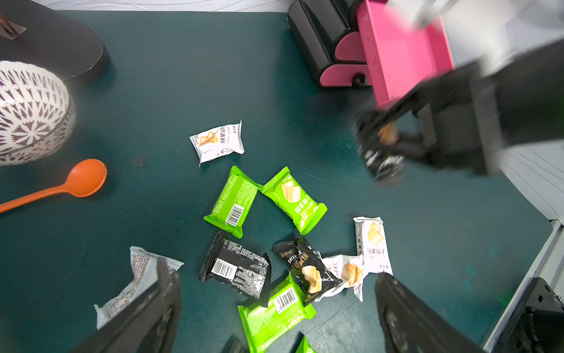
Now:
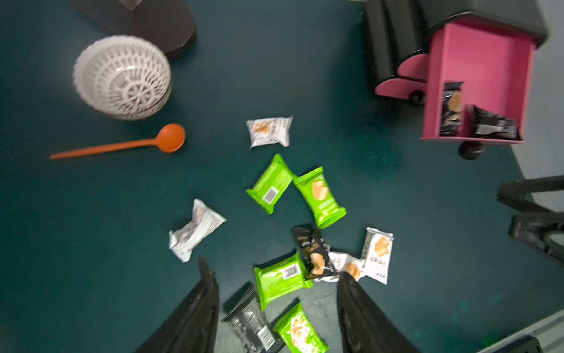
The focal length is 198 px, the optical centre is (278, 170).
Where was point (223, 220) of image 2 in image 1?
[178, 264]
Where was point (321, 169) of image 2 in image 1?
[287, 169]
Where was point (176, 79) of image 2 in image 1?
[89, 108]
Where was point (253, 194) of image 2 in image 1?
[213, 219]
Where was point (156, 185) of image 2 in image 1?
[70, 246]
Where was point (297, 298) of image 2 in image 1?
[300, 333]
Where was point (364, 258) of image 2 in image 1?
[361, 253]
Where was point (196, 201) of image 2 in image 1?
[133, 250]
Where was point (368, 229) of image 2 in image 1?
[355, 220]
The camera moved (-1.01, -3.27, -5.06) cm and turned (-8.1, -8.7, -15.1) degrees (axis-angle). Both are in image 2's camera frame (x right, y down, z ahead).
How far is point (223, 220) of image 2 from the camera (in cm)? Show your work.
Same point in image 1: (178, 264)
Lens distortion: small, but non-square pixels can throw off triangulation
Depth ≈ 30.1 cm
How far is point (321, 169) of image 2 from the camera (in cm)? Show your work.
Same point in image 1: (287, 169)
Lens distortion: small
Without the rotation = (287, 169) rotated by (8.1, 8.7, 15.1) degrees = (321, 147)
Shift in y = 147 − 169 = -22 px
Pixels from centre = 147 − 170 = -23 px
Depth = (focal length × move down − pixels from centre × move ahead) / shift = (198 × (-3.27) − (-23) × (-5.06)) / (-22) = (-647.46 − 116.38) / (-22) = -763.84 / (-22) = 34.7 cm
